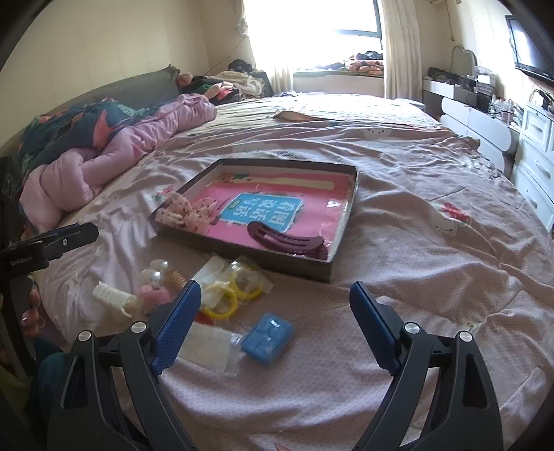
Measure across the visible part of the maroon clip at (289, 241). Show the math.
Physical size ≈ 10.5 cm
Edges: (247, 231), (326, 250)
Apparent size = √((326 - 247)² + (250 - 231)²) = 81 px
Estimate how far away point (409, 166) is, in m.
0.39
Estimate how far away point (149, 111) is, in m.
0.87
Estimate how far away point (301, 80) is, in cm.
229.6
